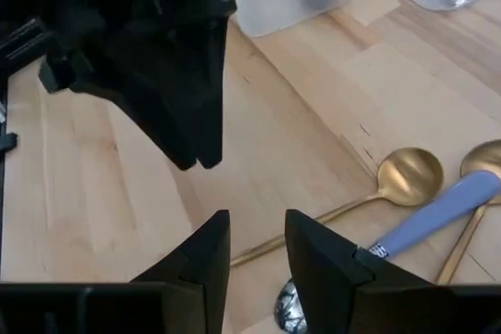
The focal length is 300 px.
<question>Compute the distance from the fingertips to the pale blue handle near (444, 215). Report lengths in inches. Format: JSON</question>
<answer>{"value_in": 5.8}</answer>
